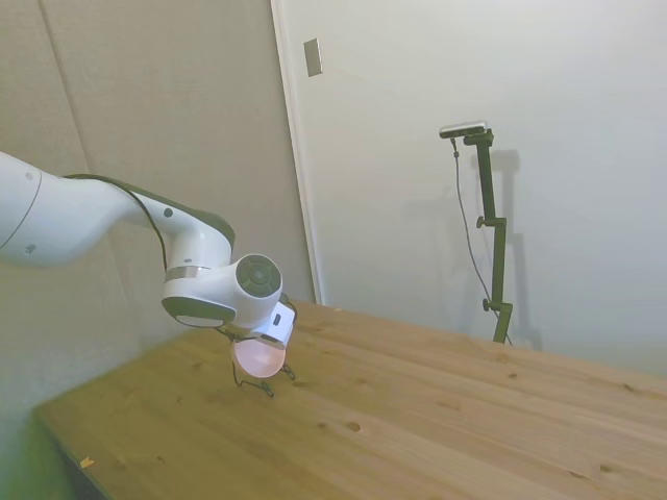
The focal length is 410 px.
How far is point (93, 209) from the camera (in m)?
0.482
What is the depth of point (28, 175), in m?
0.426
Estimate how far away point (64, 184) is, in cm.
46.2
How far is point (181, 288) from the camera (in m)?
0.594
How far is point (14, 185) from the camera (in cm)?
40.9
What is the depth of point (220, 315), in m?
0.610
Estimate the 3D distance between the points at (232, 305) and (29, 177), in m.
0.294
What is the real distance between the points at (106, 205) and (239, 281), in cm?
19.4
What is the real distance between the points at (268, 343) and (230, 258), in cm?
21.0
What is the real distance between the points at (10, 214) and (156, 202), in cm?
19.4
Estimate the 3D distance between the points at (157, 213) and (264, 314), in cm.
21.6
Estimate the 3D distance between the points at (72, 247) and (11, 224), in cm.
6.2
